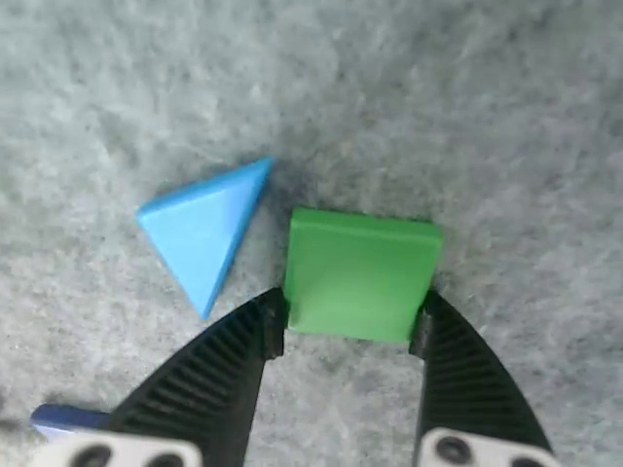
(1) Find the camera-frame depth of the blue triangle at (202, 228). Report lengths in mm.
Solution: 102 mm.
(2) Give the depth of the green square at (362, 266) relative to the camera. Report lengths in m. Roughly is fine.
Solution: 0.10 m.
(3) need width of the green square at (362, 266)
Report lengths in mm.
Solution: 35 mm.
